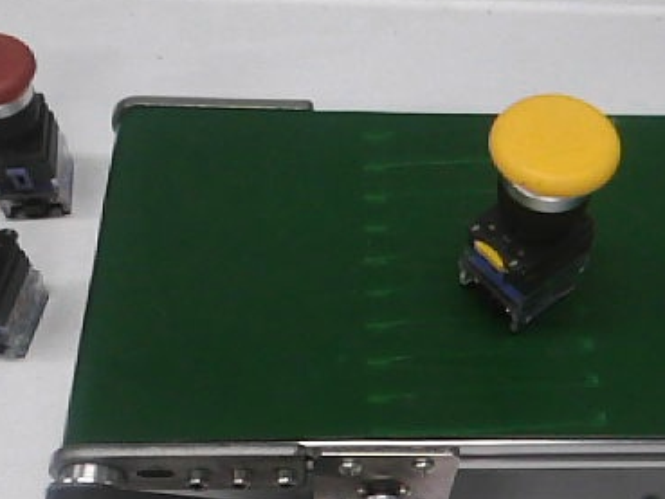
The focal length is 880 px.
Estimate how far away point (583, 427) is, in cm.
29.8
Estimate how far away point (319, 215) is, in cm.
33.6
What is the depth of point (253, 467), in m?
0.29
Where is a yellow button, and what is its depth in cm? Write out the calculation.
Position in the image: (552, 141)
Endpoints: (489, 145), (619, 145)
Apparent size = 619 - 489 = 130 px
True size ≈ 3.8 cm
Depth = focal length × true size / apparent size = 880 × 3.8 / 130 = 25.7 cm
